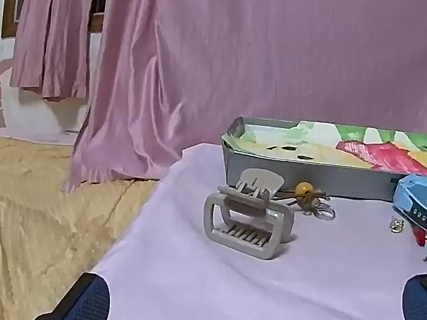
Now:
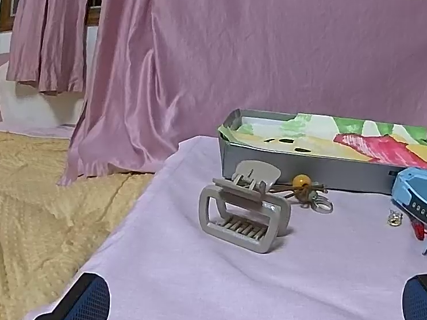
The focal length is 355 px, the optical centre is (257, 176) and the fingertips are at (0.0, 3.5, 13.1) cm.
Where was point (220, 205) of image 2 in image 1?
[224, 212]
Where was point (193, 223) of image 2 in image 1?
[198, 229]
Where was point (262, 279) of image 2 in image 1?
[265, 285]
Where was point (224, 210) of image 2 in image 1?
[228, 217]
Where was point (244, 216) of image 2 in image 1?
[248, 224]
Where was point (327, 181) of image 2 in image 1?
[330, 188]
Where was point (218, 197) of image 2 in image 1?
[222, 205]
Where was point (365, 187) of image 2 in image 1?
[367, 194]
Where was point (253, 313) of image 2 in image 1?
[256, 317]
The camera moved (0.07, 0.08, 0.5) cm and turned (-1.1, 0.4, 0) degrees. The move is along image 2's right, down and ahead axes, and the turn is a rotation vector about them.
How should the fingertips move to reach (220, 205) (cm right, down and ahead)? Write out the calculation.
Match in image 1: (224, 212)
Lens distortion: small
Corrected for the turn = (224, 212) rotated by (1.1, -0.4, 0) degrees = (222, 205)
Disparity in x = 222 - 220 = 2 px, too small to triangulate
Estimated depth ≈ 26.4 cm
Right of the camera = (x - centre x) * depth / focal length = (220 - 257) * 26.4 / 355 = -2.8 cm
Down from the camera = (y - centre y) * depth / focal length = (205 - 176) * 26.4 / 355 = 2.2 cm
Offset = (right, down, depth) - fingertips = (-2.8, 2.2, 26.4) - (0.0, 3.5, 13.1) = (-2.8, -1.3, 13.3) cm
Would the fingertips close on that exact spot? no
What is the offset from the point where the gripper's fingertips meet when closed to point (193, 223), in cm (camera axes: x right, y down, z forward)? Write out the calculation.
Match in image 1: (198, 229)
Lens distortion: small
Corrected for the turn = (198, 229) rotated by (1.1, -0.4, 0) degrees = (196, 222)
Disparity in x = 196 - 193 = 3 px, too small to triangulate
Estimated depth ≈ 26.4 cm
Right of the camera = (x - centre x) * depth / focal length = (193 - 257) * 26.4 / 355 = -4.8 cm
Down from the camera = (y - centre y) * depth / focal length = (223 - 176) * 26.4 / 355 = 3.5 cm
Offset = (right, down, depth) - fingertips = (-4.8, 3.5, 26.4) - (0.0, 3.5, 13.1) = (-4.8, 0.0, 13.3) cm
Would the fingertips close on that exact spot? no
